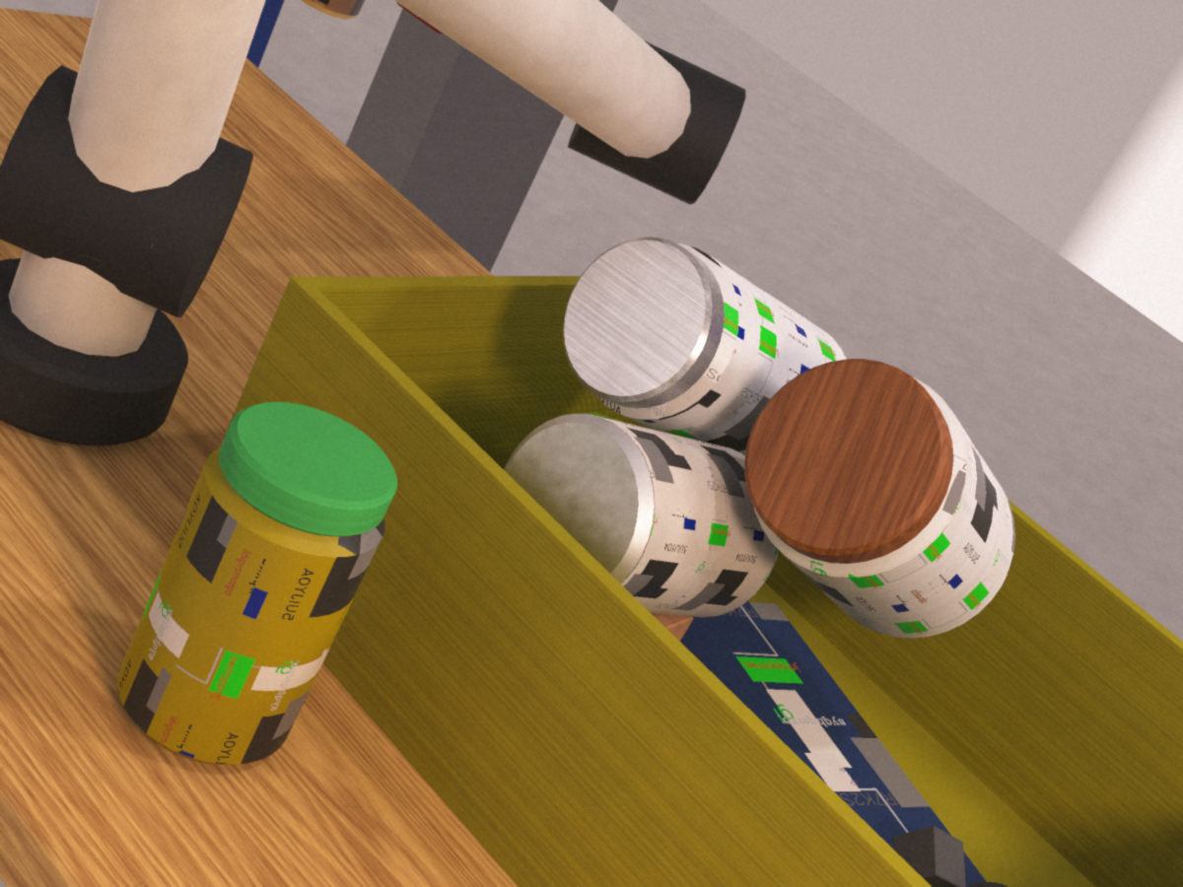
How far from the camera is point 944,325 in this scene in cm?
433.7

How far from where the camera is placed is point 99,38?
28.10 inches

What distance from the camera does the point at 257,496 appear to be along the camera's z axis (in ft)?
1.994

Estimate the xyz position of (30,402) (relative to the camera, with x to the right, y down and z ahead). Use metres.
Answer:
(-0.234, -0.017, 0.773)

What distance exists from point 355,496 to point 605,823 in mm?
146

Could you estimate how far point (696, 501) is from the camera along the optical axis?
0.719 m

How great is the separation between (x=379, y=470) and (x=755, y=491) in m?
0.159

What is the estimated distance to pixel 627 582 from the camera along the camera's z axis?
69.8 cm

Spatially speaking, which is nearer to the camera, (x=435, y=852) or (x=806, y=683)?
(x=435, y=852)

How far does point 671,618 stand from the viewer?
2.547ft

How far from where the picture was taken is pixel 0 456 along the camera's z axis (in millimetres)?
761

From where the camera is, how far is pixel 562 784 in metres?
0.661

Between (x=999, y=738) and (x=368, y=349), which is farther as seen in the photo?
(x=999, y=738)

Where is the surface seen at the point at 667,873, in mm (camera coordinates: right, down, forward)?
(26, 147, 633)

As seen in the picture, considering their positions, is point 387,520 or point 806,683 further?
point 806,683

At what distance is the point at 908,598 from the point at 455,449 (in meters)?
0.195

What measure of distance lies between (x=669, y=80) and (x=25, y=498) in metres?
0.483
